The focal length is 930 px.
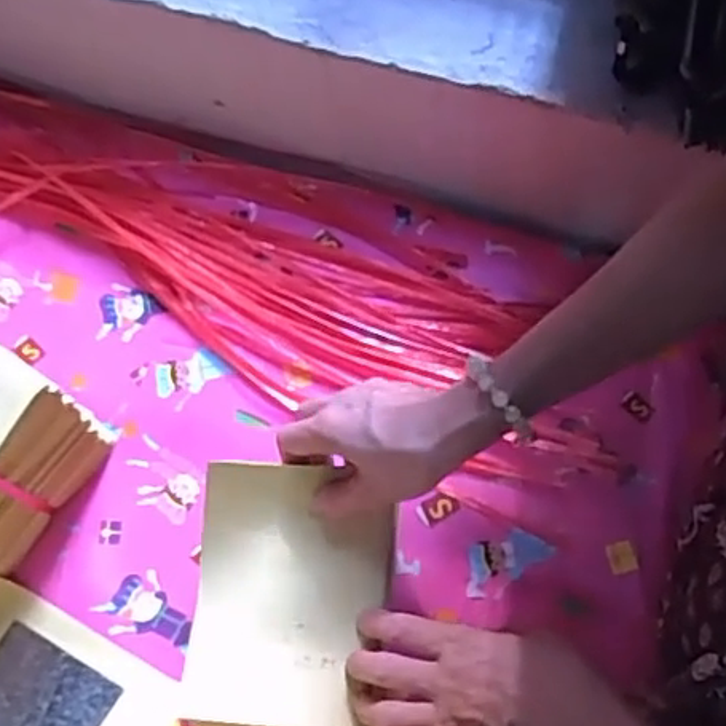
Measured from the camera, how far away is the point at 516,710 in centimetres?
45.9

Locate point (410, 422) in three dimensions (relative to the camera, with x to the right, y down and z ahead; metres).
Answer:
(0.026, 0.032, 0.502)

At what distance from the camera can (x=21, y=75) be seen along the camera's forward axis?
2.507ft

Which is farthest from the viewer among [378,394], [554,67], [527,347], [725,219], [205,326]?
[205,326]

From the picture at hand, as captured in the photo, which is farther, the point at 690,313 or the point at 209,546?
the point at 209,546

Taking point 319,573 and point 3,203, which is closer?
point 319,573

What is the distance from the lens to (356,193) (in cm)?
71.2

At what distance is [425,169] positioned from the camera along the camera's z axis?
26.97 inches

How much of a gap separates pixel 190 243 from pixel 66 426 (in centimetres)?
17.3

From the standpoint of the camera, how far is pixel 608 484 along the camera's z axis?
616 mm

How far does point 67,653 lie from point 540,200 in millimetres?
444

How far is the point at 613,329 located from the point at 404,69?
0.24 metres

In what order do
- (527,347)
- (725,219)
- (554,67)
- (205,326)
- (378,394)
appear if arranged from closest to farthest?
(725,219) < (527,347) < (378,394) < (554,67) < (205,326)

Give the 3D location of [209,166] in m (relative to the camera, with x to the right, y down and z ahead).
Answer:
(-0.113, -0.145, 0.712)

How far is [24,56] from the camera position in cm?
74.2

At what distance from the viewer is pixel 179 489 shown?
63.8 centimetres

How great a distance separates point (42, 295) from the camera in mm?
706

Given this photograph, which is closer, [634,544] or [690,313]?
[690,313]

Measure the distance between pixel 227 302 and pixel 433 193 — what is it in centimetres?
17.2

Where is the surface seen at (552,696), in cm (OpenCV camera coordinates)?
(9.6, 16.9, 45.4)

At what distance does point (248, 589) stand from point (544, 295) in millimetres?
298

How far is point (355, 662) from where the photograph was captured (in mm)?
531

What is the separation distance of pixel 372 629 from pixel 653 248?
0.27 m
